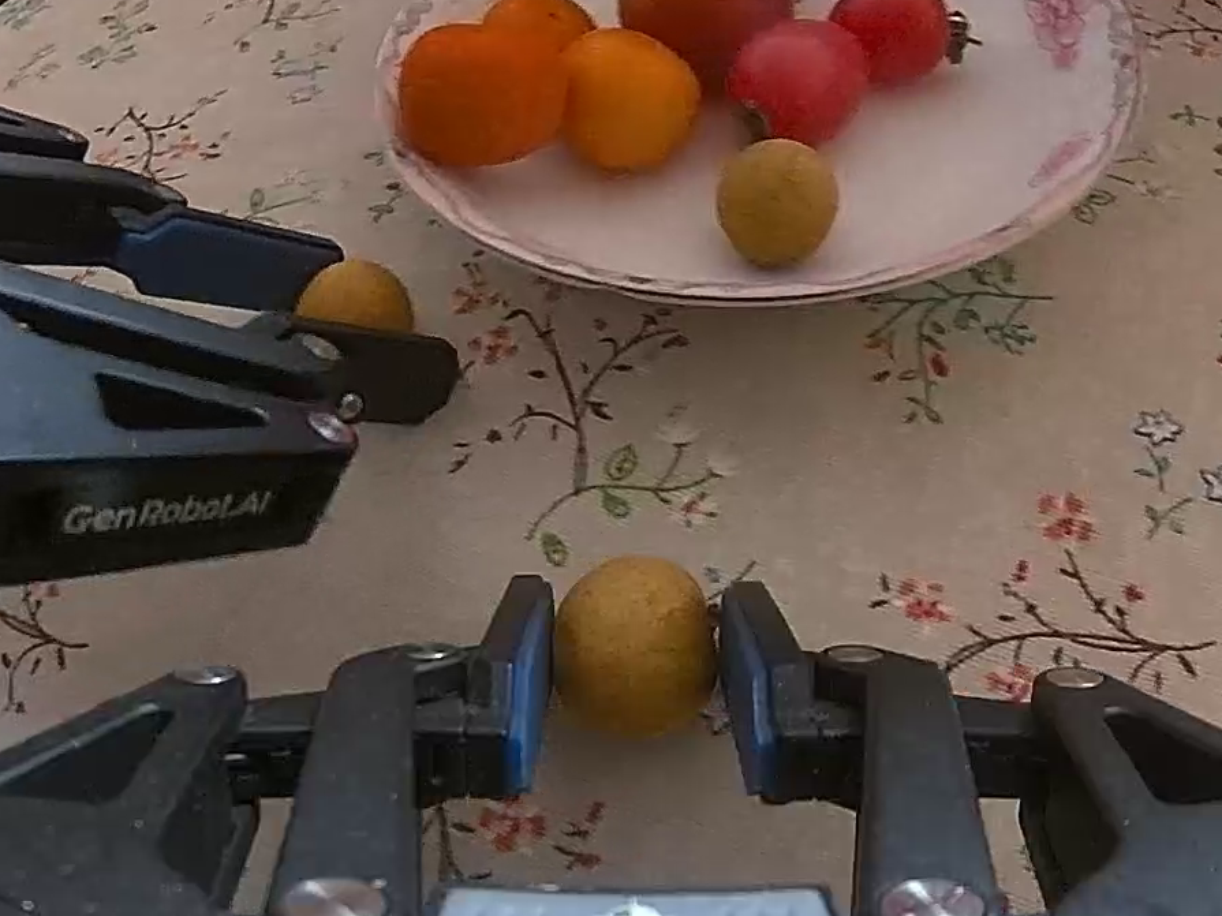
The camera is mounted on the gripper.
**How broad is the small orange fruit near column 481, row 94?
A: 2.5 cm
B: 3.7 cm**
B

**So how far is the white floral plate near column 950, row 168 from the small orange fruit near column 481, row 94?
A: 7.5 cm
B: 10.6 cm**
B

